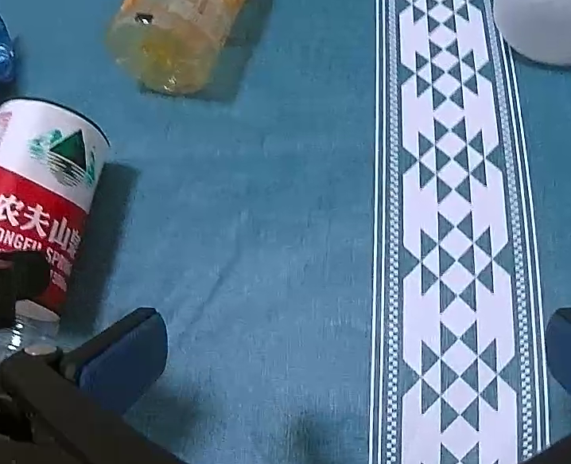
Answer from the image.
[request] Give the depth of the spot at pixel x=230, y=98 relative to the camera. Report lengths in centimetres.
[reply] Roughly 30.4 centimetres.
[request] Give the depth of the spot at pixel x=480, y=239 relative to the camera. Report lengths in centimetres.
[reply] Roughly 24.4 centimetres.
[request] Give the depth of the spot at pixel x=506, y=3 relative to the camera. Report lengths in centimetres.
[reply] Roughly 24.7 centimetres.
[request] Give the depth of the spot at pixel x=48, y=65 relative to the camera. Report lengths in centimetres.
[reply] Roughly 34.9 centimetres.
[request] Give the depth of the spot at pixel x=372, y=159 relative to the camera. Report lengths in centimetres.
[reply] Roughly 27.1 centimetres.
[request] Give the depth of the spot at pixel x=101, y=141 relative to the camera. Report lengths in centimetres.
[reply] Roughly 28.1 centimetres.
